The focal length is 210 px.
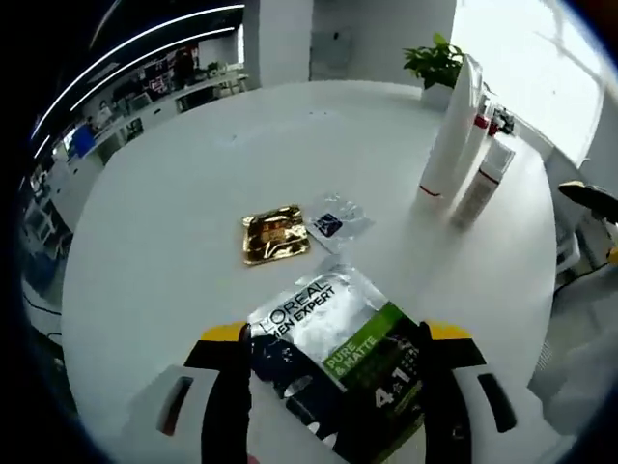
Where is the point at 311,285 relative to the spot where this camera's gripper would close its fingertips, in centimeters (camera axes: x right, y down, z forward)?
(-1.2, -1.0, 4.3)

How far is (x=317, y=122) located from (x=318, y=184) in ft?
0.789

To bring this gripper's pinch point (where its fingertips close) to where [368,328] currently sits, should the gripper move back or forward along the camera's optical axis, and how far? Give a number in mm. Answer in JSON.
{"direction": "forward", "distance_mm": 20}

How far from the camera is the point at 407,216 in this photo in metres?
0.227

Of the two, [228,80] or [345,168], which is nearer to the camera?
[345,168]

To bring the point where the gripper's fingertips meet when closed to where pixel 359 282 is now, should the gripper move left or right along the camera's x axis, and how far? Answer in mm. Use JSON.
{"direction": "right", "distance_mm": 29}

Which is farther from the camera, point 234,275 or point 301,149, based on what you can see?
point 301,149

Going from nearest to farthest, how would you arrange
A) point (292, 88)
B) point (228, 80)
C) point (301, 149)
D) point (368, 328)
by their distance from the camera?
point (368, 328) → point (301, 149) → point (292, 88) → point (228, 80)

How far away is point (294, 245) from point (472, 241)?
8.33 inches

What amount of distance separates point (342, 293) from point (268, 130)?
0.368 meters

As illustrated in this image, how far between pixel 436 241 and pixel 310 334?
0.537 ft

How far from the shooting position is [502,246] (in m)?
0.207

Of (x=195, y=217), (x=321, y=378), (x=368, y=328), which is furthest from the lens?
(x=195, y=217)

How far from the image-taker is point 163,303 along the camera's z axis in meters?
0.141

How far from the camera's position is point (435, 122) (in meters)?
0.523

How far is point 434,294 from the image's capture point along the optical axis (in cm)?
16.6

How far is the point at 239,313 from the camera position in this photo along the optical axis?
147 millimetres

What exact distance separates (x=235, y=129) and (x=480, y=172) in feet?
1.548

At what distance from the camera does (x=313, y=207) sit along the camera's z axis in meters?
0.227

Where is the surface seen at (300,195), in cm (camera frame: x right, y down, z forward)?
(-3.4, -5.0, 23.9)

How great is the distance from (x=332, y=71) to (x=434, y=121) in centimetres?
280.4

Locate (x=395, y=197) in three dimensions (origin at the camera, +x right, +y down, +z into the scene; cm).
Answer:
(8.4, -5.1, 24.7)

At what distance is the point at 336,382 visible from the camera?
11.8cm

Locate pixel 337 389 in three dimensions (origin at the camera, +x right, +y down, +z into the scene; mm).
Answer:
(6, 106, 114)

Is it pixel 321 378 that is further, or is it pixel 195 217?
pixel 195 217

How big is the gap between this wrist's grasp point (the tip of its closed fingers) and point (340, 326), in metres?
0.030

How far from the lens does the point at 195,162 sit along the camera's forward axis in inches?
11.52
